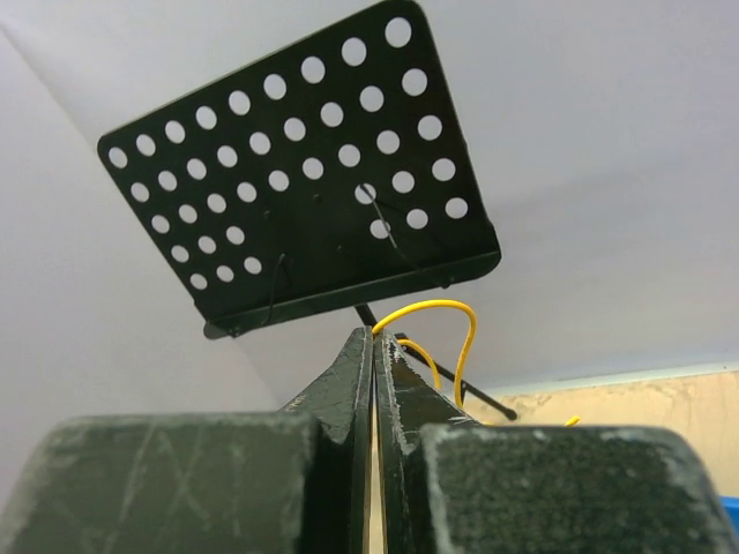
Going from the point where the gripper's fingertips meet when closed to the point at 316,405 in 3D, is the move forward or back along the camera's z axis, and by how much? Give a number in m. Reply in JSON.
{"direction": "back", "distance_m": 0.065}

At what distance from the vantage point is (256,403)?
1.05 m

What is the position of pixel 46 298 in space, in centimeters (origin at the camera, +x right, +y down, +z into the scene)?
(-50.6, 2.2, 68.4)

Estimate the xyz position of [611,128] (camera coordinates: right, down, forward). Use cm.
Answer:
(31.1, -20.8, 60.1)

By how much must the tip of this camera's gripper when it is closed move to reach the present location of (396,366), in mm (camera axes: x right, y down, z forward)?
(6, 1, -43)

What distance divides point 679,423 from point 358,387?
2.584 feet

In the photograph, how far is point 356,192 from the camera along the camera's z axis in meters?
0.48

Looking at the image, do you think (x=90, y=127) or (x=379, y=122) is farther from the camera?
(x=90, y=127)

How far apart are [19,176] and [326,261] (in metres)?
0.53

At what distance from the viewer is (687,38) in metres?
0.53

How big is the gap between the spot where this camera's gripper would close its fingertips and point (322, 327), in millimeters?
808

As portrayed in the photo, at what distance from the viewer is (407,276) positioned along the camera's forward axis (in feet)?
1.67

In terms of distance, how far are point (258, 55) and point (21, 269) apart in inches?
18.38

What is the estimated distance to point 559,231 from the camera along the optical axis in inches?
27.59

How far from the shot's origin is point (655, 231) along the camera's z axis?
2.183 feet

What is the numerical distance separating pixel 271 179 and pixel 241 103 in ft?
0.27

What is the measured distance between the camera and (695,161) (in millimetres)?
598

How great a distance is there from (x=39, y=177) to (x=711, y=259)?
1042mm

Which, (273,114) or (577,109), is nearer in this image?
(273,114)

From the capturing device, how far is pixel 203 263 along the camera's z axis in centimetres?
56.9

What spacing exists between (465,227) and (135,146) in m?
0.37

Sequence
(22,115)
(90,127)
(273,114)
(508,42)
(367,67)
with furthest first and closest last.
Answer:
(90,127) > (22,115) > (508,42) > (273,114) > (367,67)

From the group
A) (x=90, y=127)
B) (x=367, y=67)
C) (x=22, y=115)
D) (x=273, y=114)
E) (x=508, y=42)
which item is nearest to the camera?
(x=367, y=67)

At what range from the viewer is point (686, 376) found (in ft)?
2.46

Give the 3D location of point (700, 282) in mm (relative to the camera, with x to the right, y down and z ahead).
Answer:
(496, -3, 693)

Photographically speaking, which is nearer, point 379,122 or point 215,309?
point 379,122

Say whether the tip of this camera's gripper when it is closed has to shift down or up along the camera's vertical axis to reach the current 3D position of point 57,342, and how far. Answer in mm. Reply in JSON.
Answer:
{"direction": "down", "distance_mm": 71}
